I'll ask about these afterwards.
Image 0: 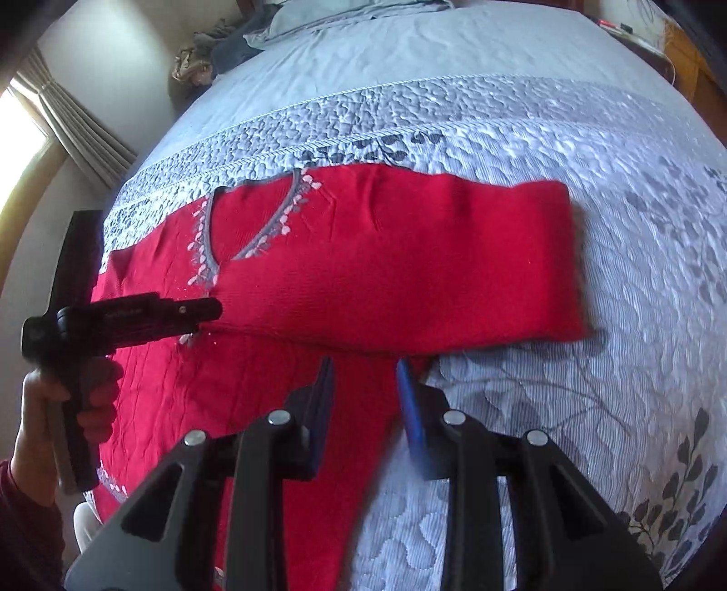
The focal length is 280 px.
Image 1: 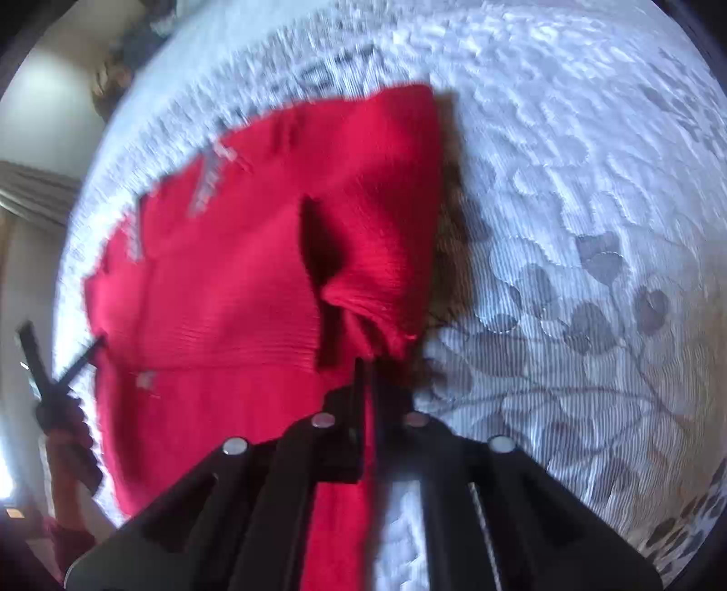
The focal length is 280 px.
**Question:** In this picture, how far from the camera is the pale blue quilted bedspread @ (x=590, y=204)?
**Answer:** 3.6 inches

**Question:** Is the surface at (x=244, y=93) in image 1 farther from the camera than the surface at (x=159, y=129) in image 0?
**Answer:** No

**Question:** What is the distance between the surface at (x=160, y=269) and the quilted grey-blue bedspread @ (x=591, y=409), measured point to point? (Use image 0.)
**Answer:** 19.1 inches

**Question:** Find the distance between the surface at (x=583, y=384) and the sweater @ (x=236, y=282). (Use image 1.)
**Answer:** 7.0 inches

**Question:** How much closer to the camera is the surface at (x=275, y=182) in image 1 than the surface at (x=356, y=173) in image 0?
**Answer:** 4.4 inches

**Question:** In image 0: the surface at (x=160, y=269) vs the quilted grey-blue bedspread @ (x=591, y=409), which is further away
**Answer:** The surface at (x=160, y=269)

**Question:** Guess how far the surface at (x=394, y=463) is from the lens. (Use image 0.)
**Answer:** 5.9 inches

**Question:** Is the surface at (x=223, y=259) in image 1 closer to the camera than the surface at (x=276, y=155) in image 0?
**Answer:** Yes

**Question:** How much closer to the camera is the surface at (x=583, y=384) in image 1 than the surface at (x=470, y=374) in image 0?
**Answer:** 3.1 inches

